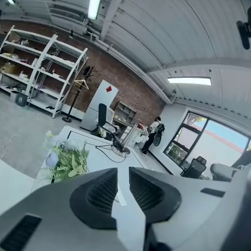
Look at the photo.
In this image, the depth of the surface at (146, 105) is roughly 11.3 feet.
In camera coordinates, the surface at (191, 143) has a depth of 8.4 feet.
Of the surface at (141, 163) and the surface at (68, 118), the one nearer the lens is the surface at (141, 163).
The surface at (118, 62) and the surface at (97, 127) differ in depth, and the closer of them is the surface at (97, 127).
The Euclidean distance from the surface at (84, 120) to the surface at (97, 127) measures 3.4 feet.
